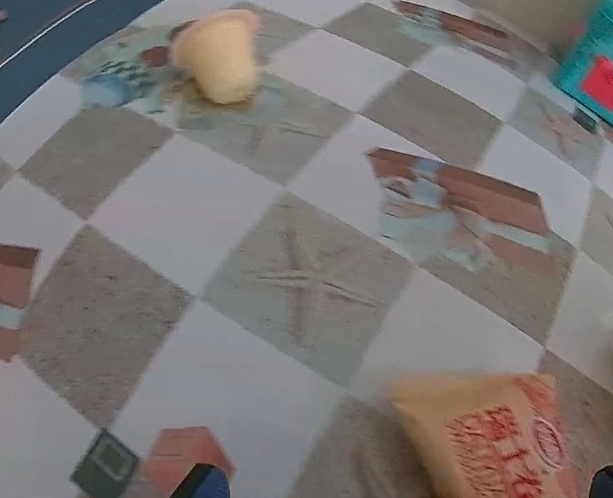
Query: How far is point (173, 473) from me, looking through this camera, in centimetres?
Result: 12.9 centimetres
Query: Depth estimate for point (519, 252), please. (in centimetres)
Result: 18.4 centimetres
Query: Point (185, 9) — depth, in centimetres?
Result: 26.5 centimetres
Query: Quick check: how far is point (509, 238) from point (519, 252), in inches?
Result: 0.3 inches
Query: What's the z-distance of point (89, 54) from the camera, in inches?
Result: 9.4 inches
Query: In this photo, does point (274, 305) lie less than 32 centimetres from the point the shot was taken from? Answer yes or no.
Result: yes
